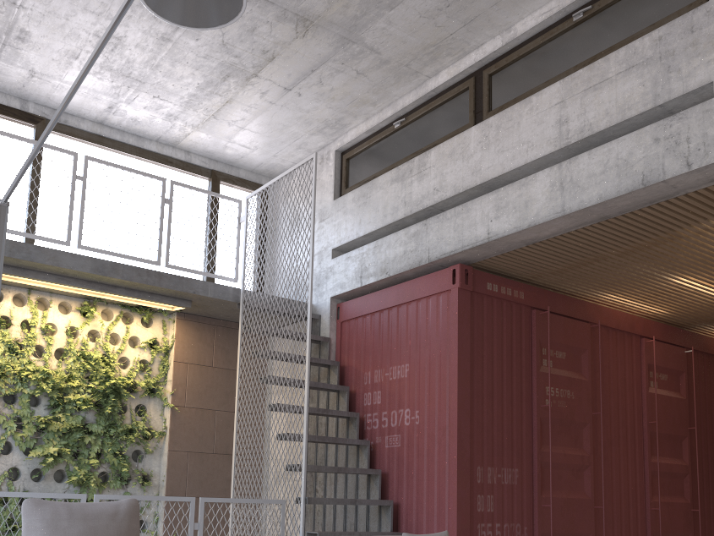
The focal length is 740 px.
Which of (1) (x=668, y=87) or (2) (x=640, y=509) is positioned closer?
(1) (x=668, y=87)

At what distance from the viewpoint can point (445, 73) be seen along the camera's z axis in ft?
24.6

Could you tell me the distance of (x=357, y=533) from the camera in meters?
6.24

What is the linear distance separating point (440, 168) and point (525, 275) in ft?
4.35

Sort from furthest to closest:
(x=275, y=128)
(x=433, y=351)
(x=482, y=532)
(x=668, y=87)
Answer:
(x=275, y=128) → (x=433, y=351) → (x=482, y=532) → (x=668, y=87)

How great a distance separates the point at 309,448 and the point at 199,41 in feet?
13.9

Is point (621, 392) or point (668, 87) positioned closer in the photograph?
point (668, 87)

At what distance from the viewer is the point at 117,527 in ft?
10.9

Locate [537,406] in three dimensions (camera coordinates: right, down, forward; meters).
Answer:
(1.76, 1.34, 7.16)

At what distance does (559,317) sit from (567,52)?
256 centimetres

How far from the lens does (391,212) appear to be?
774cm

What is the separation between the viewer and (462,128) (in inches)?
285

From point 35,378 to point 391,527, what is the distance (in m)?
3.88

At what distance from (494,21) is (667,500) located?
5415 millimetres

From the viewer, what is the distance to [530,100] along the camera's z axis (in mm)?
6518

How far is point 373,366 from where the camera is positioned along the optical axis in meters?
7.63

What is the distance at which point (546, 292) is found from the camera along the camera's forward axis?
763cm

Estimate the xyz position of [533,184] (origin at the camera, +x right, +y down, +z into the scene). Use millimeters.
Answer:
(1432, -658, 6270)

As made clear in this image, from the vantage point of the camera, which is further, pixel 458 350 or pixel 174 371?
pixel 174 371

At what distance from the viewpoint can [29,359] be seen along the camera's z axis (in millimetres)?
7415

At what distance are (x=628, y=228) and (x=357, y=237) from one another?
2911mm

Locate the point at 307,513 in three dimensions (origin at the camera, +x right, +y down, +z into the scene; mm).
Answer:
(-544, 2680, 7833)

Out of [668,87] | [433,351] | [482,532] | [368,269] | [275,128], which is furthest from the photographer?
[275,128]
